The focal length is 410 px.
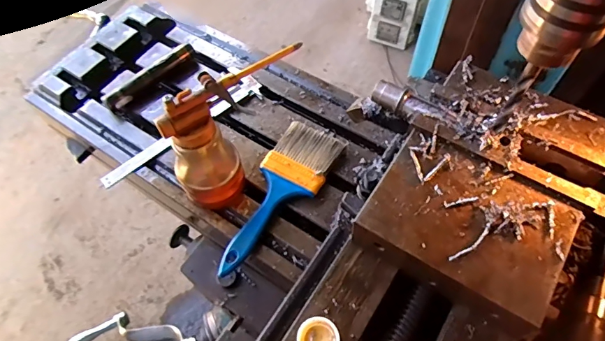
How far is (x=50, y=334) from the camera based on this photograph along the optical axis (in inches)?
48.28

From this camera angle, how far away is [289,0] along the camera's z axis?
1.954 m

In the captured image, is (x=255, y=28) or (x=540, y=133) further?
(x=255, y=28)

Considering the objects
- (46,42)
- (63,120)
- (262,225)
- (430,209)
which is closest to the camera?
(430,209)

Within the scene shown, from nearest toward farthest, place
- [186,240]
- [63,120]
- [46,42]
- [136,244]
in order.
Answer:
[63,120]
[186,240]
[136,244]
[46,42]

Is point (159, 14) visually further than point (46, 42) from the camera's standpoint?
No

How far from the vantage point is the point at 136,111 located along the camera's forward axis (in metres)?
0.550

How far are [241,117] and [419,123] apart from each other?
0.239 m

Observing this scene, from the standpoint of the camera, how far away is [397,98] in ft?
1.312

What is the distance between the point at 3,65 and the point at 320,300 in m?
1.984

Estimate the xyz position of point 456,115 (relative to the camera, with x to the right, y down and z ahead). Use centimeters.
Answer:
(14.1, -5.0, 38.0)

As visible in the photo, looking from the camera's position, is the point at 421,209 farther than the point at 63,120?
No

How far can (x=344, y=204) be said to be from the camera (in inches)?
17.57

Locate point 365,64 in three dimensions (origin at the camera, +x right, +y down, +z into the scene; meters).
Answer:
(0.272, -0.460, 1.801)

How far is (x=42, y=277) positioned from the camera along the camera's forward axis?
50.76 inches

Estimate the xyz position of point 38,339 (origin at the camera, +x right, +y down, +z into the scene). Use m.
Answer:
(-0.782, 0.500, 1.229)

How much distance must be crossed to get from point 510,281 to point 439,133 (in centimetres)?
13.5

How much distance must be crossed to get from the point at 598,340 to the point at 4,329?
143.0 cm

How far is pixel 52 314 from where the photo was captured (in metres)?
1.231

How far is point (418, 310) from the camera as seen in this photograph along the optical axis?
35.7 cm

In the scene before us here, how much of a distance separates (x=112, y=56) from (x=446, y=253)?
53.4 cm

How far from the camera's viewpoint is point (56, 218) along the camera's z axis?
4.664 ft

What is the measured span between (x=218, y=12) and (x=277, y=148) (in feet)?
5.540
